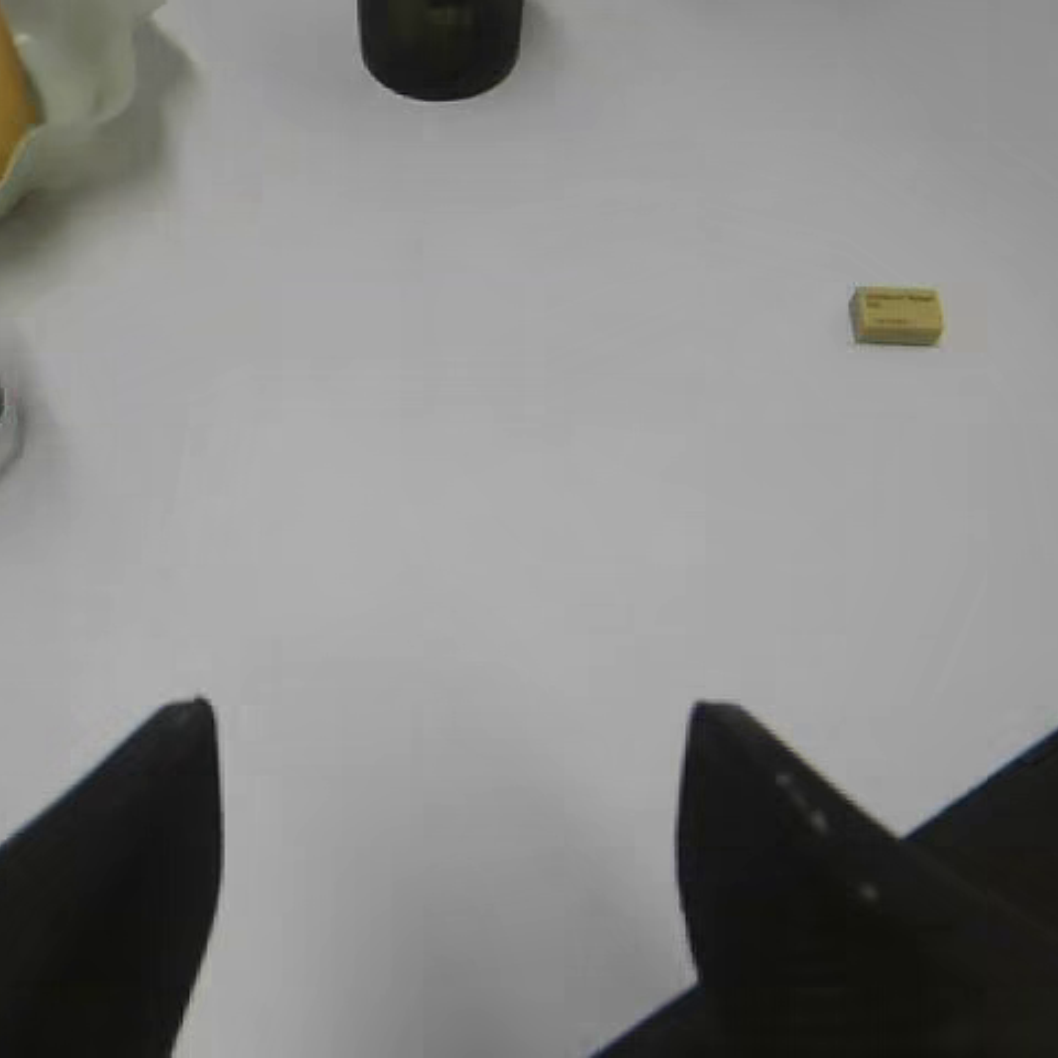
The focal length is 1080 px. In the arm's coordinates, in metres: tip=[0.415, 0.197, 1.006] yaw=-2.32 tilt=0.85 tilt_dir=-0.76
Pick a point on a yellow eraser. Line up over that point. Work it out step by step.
Yellow eraser: pixel (891, 314)
Spot straight below the gripper: (422, 972)
Error right in the picture ≈ 0.185 m
Error up in the picture ≈ 0.242 m
Picture right, in the arm's axes = (cos(yaw), sin(yaw)) = (cos(-2.32), sin(-2.32)) = (-0.681, -0.732)
Picture up, in the arm's axes = (-sin(yaw), cos(yaw)) = (0.732, -0.681)
Move = error right · picture right + error up · picture up = 0.185 · (-0.681, -0.732) + 0.242 · (0.732, -0.681) = (0.051, -0.300) m
New position = tip + move = (0.415, 0.197) + (0.051, -0.300) = (0.466, -0.103) m
Length of the move = √(0.051² + (-0.300)²) = 0.304 m
Lined up to begin with (within 0.02 m)? 0.304 ≥ 0.02, so no
